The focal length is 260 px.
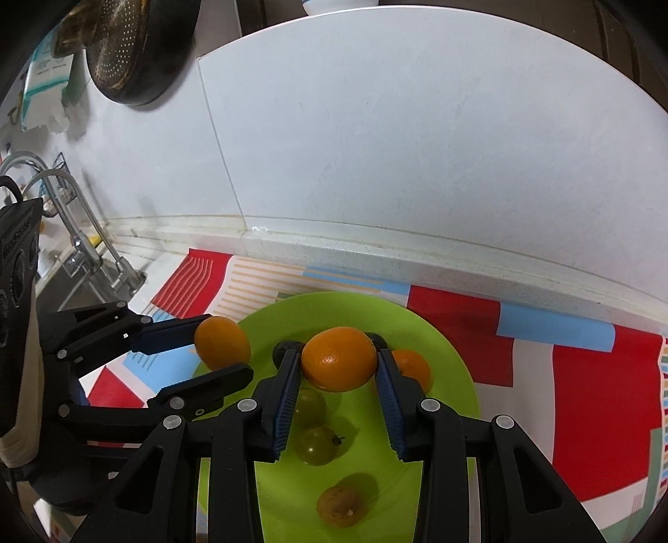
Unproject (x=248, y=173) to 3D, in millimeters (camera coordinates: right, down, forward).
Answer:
(-87, -110, 222)

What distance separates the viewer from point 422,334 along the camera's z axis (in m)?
0.19

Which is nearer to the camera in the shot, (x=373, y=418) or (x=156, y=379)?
(x=373, y=418)

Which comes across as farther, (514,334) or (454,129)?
(514,334)

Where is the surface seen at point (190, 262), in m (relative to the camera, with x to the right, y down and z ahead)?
(-0.196, -0.033, 0.301)

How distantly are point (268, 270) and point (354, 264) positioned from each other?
3.70 inches

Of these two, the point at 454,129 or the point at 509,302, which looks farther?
the point at 509,302

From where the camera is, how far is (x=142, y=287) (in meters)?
0.31

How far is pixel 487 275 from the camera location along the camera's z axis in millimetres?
192

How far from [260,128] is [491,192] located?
0.628 ft

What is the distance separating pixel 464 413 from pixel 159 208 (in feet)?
1.47

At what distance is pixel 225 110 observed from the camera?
17.4 cm

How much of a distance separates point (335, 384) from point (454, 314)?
14.3cm

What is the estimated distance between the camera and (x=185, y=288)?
0.28 m

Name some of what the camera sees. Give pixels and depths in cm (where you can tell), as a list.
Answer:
- pan [134,50]
- brownish fruit [340,503]: 10.5 cm
- faucet [84,234]

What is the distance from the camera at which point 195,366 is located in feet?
0.69

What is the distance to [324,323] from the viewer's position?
21.2 cm

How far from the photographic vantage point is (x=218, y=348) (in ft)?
0.43
